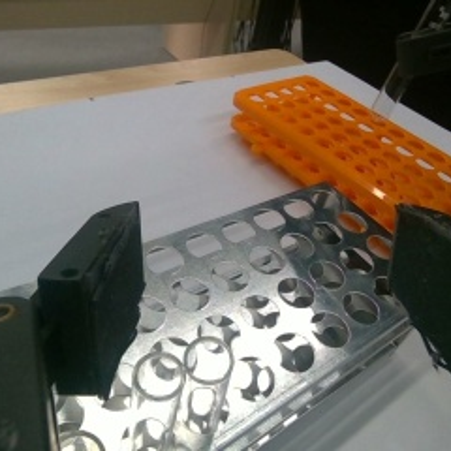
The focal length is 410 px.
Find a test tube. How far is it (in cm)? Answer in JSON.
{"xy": [207, 356], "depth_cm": 16.8}
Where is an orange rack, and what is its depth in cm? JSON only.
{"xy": [303, 126], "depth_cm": 38.0}
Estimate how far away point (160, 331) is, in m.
0.171
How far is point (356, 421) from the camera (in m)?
0.233
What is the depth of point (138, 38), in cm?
234.6
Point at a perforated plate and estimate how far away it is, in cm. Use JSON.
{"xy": [265, 279], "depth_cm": 20.2}
